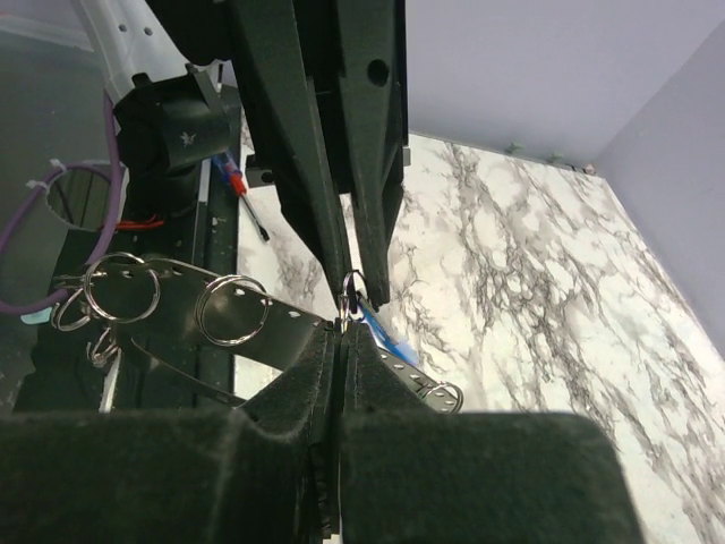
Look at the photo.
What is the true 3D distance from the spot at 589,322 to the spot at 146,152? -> 0.568 m
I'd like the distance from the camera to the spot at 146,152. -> 0.366 m
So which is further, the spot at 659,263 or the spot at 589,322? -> the spot at 659,263
